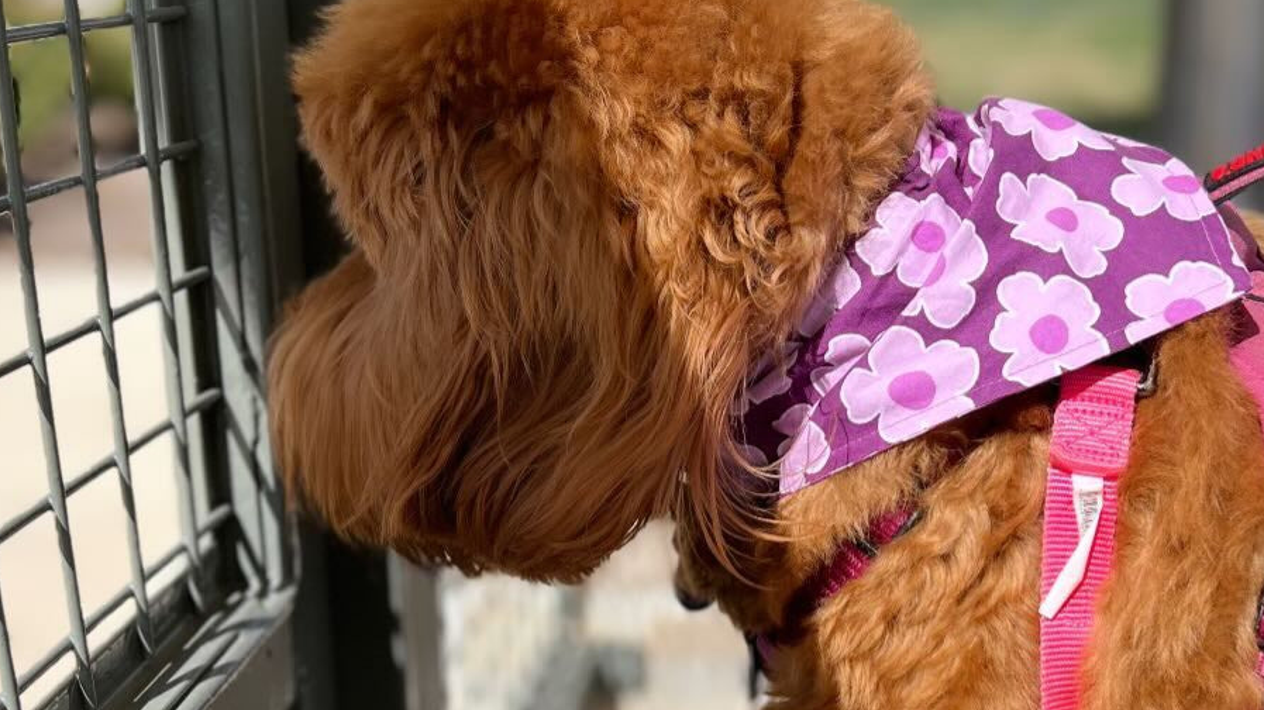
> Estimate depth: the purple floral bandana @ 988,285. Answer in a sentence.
That's 76.0 centimeters.
